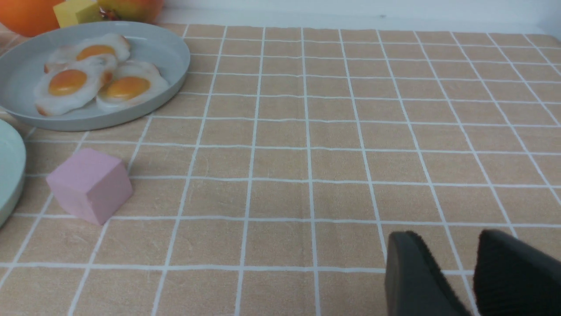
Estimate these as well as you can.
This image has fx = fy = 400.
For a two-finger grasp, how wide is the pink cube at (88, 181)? 2.1 inches.
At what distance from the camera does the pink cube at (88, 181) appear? 10.2 inches.
